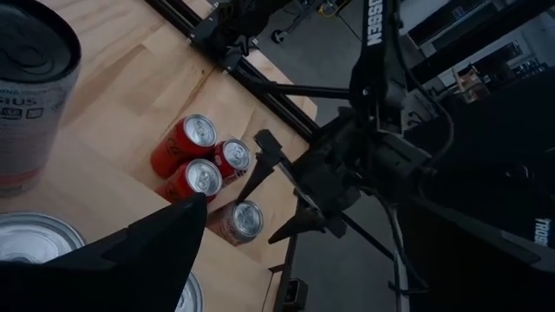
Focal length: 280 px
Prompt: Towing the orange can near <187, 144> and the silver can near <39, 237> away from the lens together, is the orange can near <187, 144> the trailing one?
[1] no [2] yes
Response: 1

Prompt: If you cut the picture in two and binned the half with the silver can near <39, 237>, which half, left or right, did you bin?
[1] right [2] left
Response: 2

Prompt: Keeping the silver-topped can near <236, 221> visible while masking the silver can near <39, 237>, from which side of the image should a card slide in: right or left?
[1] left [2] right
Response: 1

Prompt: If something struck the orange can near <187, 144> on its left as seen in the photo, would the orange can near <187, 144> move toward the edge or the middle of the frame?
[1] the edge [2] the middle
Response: 2

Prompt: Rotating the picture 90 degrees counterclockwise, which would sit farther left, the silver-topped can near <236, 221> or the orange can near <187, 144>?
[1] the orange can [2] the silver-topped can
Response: 1

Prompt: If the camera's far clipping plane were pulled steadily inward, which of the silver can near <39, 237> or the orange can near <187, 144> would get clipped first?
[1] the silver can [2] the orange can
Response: 2

